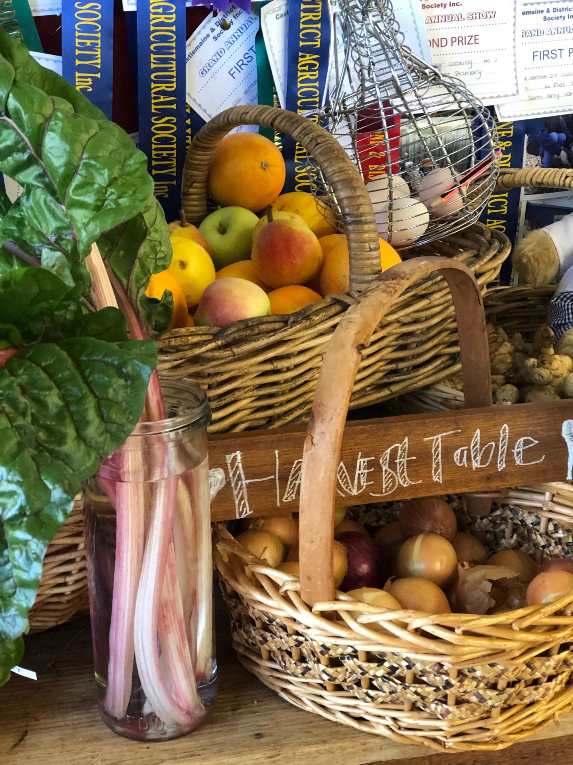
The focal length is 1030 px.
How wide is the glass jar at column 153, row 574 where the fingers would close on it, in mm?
93 mm
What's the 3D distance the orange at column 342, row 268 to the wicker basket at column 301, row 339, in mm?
The distance is about 133 mm.
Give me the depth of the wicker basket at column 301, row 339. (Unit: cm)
I'd estimate 93.2 cm.
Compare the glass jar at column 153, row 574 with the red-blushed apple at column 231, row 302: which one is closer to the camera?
Closer: the glass jar
